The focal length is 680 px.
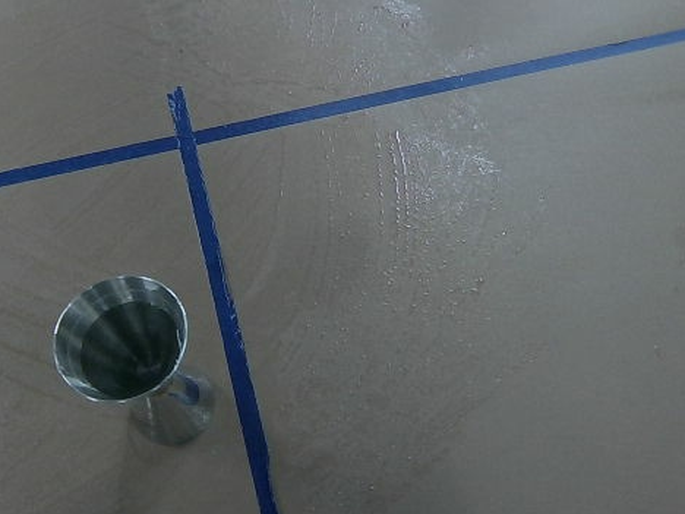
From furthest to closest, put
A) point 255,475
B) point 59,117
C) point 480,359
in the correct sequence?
point 59,117 → point 480,359 → point 255,475

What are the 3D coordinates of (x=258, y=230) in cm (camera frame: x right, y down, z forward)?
(-4.9, -1.5, 39.6)

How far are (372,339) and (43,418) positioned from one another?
0.17 meters

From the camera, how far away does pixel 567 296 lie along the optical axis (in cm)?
38.9

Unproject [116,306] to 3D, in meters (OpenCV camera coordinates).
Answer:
(-0.088, 0.019, 0.266)

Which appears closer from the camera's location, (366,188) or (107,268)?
(107,268)

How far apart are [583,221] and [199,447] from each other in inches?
9.98

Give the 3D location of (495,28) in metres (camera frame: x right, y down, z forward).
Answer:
(0.107, -0.160, 0.470)

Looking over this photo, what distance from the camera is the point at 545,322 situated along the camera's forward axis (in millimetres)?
381

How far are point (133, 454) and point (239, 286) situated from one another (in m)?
0.10

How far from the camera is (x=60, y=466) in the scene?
337 millimetres

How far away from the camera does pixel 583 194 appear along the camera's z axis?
0.42 metres

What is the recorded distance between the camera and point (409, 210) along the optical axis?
40.6 cm

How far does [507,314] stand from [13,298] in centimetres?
27.1

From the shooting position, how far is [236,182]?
16.09 inches

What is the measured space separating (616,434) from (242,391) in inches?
7.70

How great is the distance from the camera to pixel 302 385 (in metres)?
0.36

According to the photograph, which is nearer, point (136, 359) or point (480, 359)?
point (136, 359)

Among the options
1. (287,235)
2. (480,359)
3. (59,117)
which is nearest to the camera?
(480,359)

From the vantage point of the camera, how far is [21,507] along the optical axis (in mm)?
328

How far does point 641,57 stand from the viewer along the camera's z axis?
1.527ft

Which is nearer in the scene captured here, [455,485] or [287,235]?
[455,485]

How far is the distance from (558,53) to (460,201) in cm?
14.2
